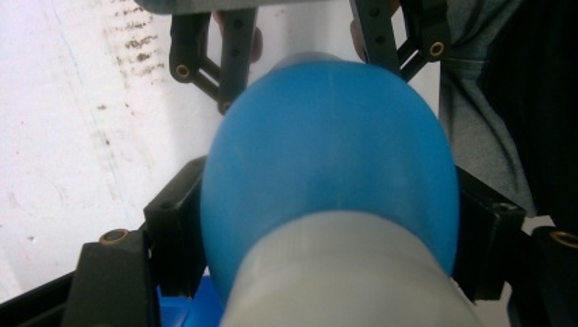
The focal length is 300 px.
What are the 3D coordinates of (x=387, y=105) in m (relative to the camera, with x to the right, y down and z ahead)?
(0.022, -0.013, 0.065)

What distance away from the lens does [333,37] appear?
0.758 feet

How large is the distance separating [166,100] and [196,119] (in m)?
0.03

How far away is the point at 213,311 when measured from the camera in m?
0.26

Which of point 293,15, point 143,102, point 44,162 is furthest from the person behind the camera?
point 44,162

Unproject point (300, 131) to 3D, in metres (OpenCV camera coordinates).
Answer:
(0.002, -0.007, 0.063)

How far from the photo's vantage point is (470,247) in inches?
3.01

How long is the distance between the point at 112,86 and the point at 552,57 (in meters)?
0.39

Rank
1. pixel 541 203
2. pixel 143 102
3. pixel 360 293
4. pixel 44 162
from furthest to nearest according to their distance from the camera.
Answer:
pixel 541 203 → pixel 44 162 → pixel 143 102 → pixel 360 293

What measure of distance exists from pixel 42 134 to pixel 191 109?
0.14 meters

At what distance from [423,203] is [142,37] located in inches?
9.99

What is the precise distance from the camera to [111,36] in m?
0.24

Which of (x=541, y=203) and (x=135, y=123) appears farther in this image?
(x=541, y=203)

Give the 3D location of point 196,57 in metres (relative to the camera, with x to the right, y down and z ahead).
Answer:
(-0.033, -0.038, 0.105)

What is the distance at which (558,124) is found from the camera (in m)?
0.27

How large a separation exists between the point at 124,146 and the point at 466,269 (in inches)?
11.00

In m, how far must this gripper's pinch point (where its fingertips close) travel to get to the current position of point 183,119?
0.18

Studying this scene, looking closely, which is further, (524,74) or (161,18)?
(524,74)

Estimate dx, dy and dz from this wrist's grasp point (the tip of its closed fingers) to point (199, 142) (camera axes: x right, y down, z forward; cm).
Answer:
(-9.0, -2.7, 15.2)

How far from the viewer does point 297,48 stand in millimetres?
235

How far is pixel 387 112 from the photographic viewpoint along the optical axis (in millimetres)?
64

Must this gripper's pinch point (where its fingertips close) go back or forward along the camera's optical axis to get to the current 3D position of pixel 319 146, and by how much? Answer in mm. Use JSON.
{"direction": "back", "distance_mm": 52}

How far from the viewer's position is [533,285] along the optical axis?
0.06 metres

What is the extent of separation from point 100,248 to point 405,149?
70mm

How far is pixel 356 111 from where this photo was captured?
0.06 meters

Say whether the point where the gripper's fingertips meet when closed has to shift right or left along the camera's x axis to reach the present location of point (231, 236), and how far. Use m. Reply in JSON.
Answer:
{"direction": "left", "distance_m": 0.022}

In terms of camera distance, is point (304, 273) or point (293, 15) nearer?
point (304, 273)
